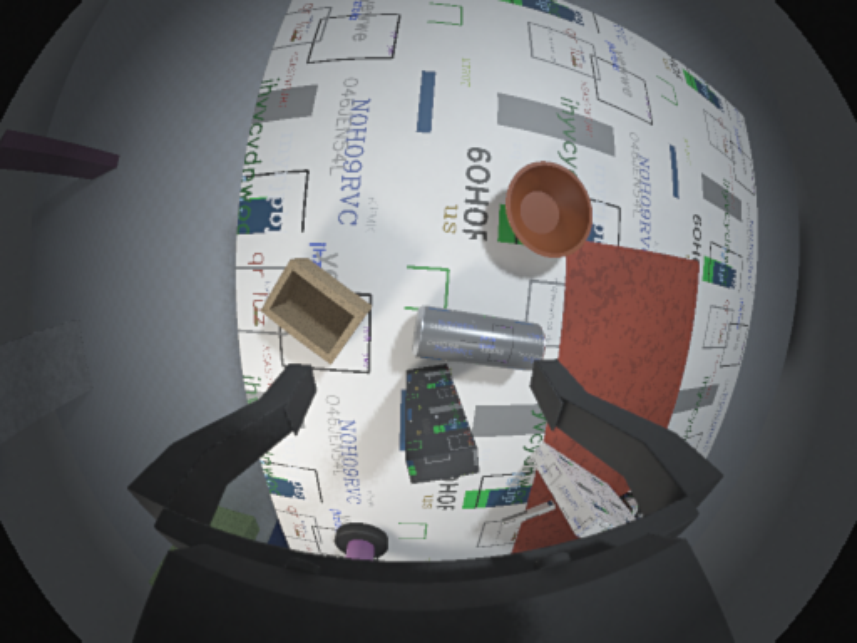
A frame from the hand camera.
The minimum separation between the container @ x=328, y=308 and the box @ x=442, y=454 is 3 inches.
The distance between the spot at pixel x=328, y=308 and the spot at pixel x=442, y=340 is 5 inches.
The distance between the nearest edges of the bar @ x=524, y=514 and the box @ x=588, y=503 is 2 inches.
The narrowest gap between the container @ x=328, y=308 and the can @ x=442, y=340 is 2 inches.
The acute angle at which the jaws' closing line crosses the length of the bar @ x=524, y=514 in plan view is 16°.
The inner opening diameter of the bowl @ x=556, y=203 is 4 inches.
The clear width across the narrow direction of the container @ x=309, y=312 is 2 inches.
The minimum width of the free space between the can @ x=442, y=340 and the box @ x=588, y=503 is 5 inches.
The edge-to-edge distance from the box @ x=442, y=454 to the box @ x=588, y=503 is 7 inches.
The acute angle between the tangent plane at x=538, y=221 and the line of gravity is 89°.
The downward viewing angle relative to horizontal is 78°.
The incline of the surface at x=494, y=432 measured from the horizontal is 0°.
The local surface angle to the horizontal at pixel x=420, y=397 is 90°.
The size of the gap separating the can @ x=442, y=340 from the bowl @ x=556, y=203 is 3 inches.
